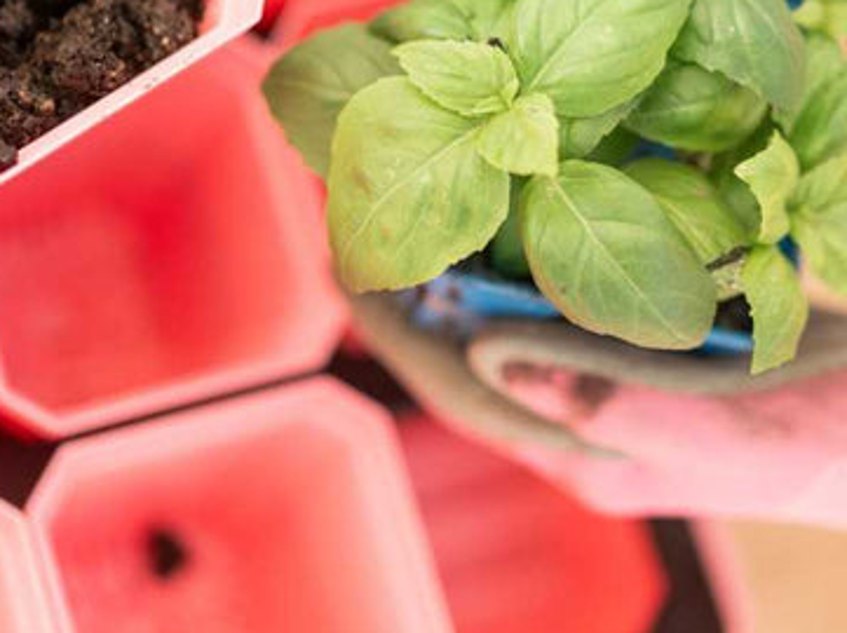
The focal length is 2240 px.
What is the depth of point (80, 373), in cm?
47.1
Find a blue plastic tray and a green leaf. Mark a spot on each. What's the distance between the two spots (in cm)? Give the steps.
Blue plastic tray: pixel (479, 284), depth: about 39.2 cm
Green leaf: pixel (407, 188), depth: about 35.7 cm
Difference across the image: about 2.4 cm
Depth difference = 39.2 - 35.7 = 3.5 cm
Straight-line distance = sqrt(difference across the image^2 + depth difference^2) = sqrt(2.4^2 + 3.5^2) = 4.2 cm
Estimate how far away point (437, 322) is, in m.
0.427
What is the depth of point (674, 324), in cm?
35.1
